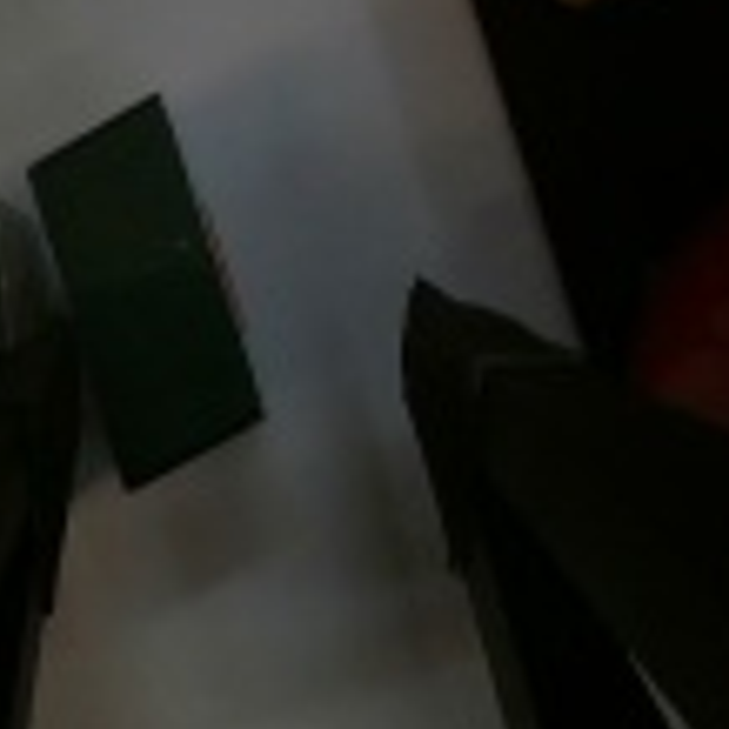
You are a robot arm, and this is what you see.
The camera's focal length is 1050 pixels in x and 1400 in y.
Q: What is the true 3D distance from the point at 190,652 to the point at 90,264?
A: Close to 6 centimeters.
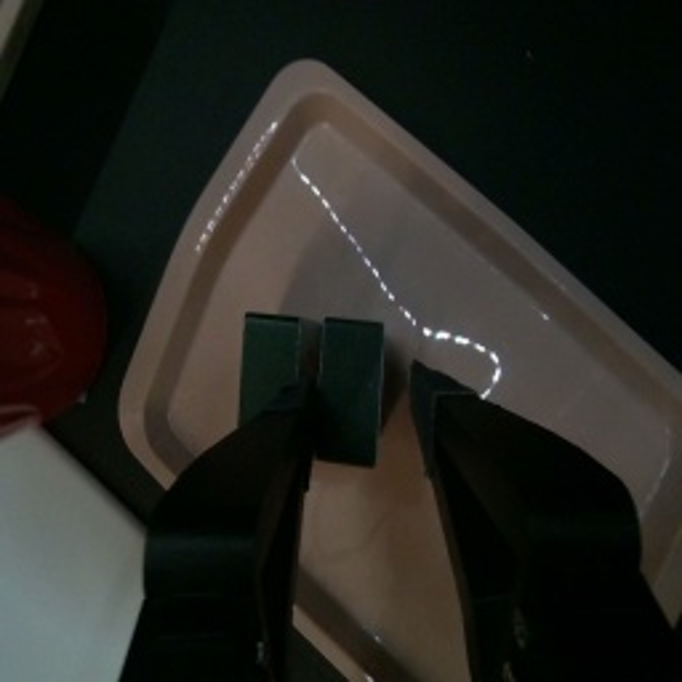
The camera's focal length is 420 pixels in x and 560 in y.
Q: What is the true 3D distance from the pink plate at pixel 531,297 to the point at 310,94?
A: Close to 11 centimeters.
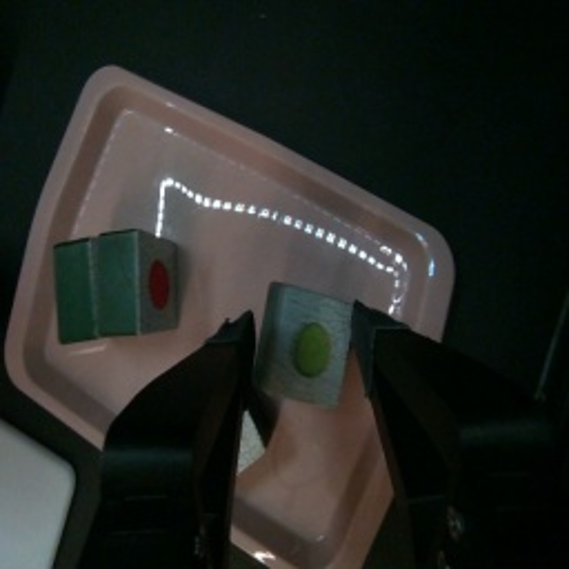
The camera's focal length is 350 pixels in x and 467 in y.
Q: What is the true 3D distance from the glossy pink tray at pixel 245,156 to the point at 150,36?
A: Close to 8 centimeters.
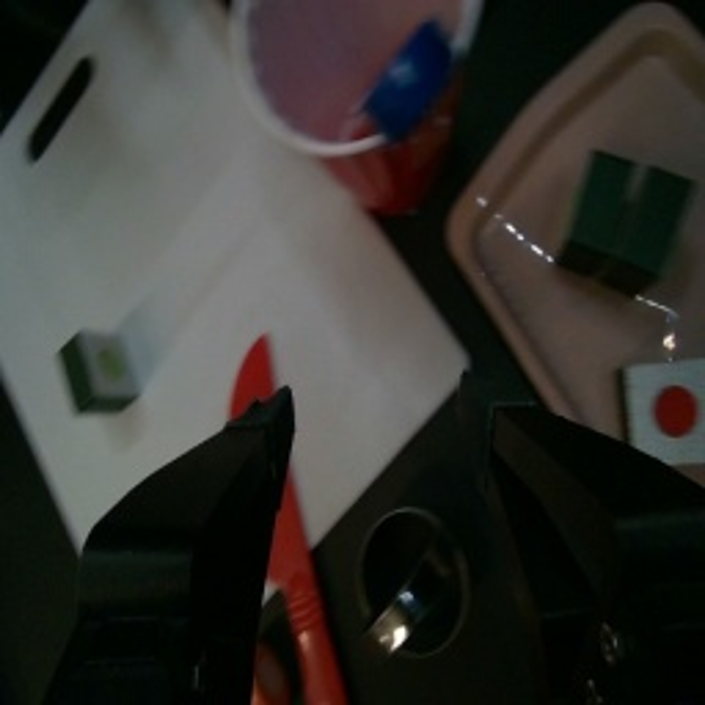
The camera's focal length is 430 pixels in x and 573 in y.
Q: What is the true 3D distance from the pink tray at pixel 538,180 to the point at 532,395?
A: Close to 9 centimeters.
